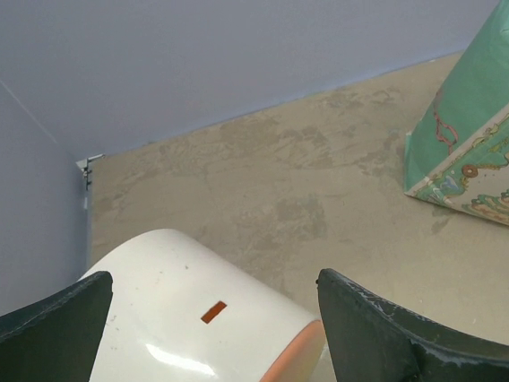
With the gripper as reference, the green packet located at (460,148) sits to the right.
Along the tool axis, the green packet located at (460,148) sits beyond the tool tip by 25.6 centimetres.
